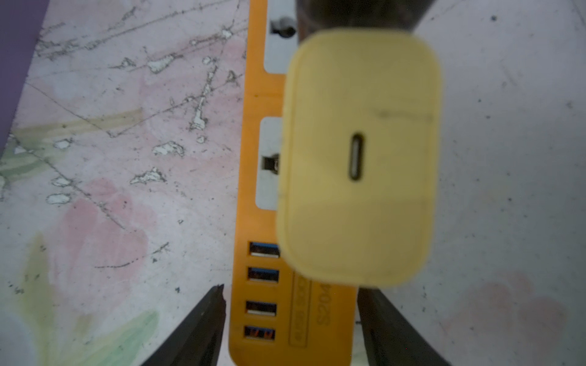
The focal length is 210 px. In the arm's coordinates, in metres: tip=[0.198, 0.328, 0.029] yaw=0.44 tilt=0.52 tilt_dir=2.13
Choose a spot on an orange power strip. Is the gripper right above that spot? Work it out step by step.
Orange power strip: pixel (291, 314)
Going straight down, the gripper lands at: (291, 296)
Offset right in the image: about 0.002 m
Offset up in the image: about 0.001 m
Image right, in the arm's axes = (cos(yaw), sin(yaw)) = (cos(0.44), sin(0.44)) = (0.905, 0.426)
Image up, in the arm's axes = (-sin(yaw), cos(yaw)) = (-0.426, 0.905)
Move = offset right * image right + offset up * image up = 0.002 * (0.905, 0.426) + 0.001 * (-0.426, 0.905) = (0.001, 0.002) m
Target = tip + move = (0.198, 0.328) + (0.001, 0.002) = (0.199, 0.330) m
Distance to move = sqrt(0.001^2 + 0.002^2) = 0.002 m
Lined up (within 0.02 m)? 0.002 < 0.02, so yes
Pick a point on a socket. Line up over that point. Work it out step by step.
Socket: pixel (271, 123)
Going straight down, the gripper lands at: (291, 296)
Offset right in the image: about -0.007 m
Offset up in the image: about 0.068 m
Image right, in the arm's axes = (cos(yaw), sin(yaw)) = (cos(0.44), sin(0.44)) = (0.905, 0.426)
Image up, in the arm's axes = (-sin(yaw), cos(yaw)) = (-0.426, 0.905)
Move = offset right * image right + offset up * image up = -0.007 * (0.905, 0.426) + 0.068 * (-0.426, 0.905) = (-0.035, 0.059) m
Target = tip + move = (0.198, 0.328) + (-0.035, 0.059) = (0.163, 0.387) m
Distance to move = sqrt((-0.035)^2 + 0.059^2) = 0.069 m
Lined up to begin with (within 0.02 m)? 0.069 >= 0.02, so no
